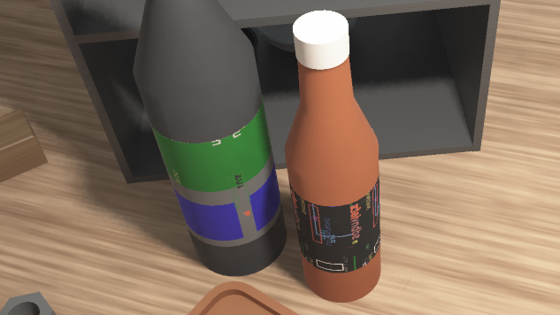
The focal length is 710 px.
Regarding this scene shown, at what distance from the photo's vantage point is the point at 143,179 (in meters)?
0.636

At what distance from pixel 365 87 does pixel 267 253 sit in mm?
215

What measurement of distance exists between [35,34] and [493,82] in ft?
1.650

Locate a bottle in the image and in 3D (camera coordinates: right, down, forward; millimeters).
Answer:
(333,166), at (32, 6, 424)

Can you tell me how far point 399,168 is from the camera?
0.614 metres

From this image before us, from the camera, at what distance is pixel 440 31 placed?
0.727 m

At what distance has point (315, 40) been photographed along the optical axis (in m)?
0.375

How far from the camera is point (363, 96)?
0.672 m

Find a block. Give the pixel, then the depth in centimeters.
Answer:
(5, 147), 63.8 centimeters

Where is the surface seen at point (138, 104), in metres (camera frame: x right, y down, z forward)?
(-0.133, -0.049, 0.677)

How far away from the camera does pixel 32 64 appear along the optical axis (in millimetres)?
777

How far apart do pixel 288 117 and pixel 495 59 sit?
0.218 metres

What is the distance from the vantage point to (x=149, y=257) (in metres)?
0.579

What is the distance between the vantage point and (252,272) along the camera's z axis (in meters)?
0.555

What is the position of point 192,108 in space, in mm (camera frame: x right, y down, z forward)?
(-52, -29, 427)
